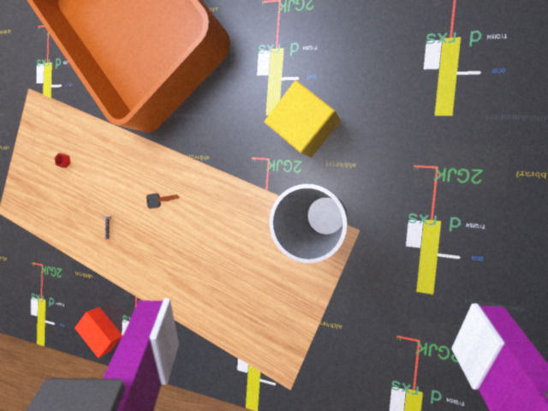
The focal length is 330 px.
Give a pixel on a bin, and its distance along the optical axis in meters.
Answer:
[136, 52], 0.449 meters

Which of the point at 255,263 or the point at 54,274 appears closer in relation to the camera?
the point at 255,263

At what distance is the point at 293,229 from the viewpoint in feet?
1.097

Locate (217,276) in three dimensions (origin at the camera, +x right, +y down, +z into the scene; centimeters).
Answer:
(-7.3, 9.1, 42.7)

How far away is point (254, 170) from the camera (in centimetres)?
40.5

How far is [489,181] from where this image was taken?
12.85 inches

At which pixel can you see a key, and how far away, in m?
[157, 199], 0.447 m

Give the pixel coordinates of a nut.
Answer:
(62, 160)

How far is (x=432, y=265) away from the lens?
0.346m

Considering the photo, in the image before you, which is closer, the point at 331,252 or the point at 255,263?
the point at 331,252

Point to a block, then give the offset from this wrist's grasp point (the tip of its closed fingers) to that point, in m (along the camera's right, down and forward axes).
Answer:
(303,119), offset (0.015, -0.123, 0.224)

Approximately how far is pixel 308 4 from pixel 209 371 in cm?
46.4

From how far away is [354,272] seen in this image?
372 mm

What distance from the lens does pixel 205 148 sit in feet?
1.394

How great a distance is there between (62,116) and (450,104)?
20.51 inches

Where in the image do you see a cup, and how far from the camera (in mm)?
(308, 223), 378 mm

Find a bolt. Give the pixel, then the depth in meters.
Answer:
(107, 226), 0.473 meters

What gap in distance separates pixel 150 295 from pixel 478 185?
42.1cm

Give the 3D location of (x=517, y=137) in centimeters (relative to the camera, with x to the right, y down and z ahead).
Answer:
(23.2, -6.5, 31.8)

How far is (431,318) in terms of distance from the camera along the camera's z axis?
13.72 inches

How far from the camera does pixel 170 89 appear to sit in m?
0.397

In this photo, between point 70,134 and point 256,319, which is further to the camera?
point 70,134

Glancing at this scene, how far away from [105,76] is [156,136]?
11.6cm
